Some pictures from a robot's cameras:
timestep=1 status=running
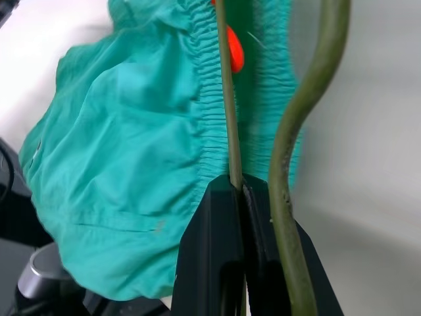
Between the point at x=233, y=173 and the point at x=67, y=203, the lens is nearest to the point at x=233, y=173.
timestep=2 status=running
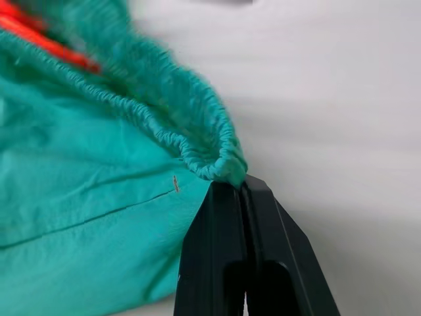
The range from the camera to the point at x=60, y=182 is 13 centimetres.
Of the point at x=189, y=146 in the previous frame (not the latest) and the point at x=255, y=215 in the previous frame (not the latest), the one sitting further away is the point at x=189, y=146 in the previous frame (not the latest).
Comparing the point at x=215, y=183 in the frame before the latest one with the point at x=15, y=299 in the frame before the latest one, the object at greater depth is the point at x=15, y=299 in the frame before the latest one.
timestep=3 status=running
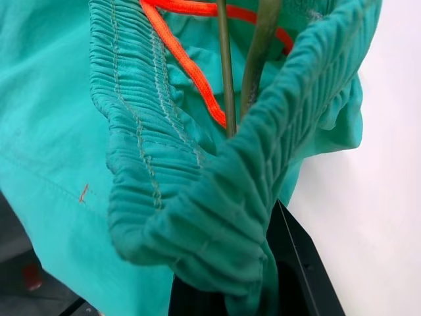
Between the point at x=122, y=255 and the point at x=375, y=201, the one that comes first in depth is the point at x=122, y=255.
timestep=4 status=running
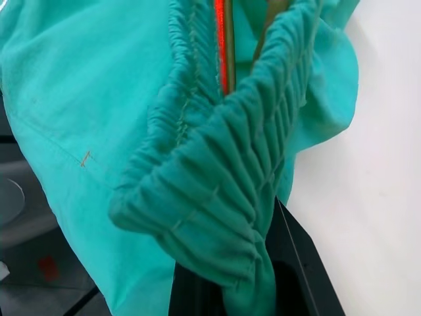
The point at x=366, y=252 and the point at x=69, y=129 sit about 22 centimetres from each other.
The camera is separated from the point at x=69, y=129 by 13 centimetres.
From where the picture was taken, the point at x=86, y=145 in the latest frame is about 13 centimetres away.
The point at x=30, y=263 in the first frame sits 38 centimetres from the camera.
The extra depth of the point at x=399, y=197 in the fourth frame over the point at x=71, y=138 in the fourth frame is 7 centimetres.
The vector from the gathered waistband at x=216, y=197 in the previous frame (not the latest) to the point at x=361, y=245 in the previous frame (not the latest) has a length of 18 centimetres.
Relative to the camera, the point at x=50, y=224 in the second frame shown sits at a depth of 13 centimetres.
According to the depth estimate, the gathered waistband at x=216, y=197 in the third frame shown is 6 centimetres from the camera.
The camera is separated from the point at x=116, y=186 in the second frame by 12 centimetres.
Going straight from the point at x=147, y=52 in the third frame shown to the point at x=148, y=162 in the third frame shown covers 6 centimetres.
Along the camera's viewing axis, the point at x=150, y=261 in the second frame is 10 centimetres out.
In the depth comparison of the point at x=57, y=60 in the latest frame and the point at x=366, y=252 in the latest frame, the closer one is the point at x=57, y=60 in the latest frame.
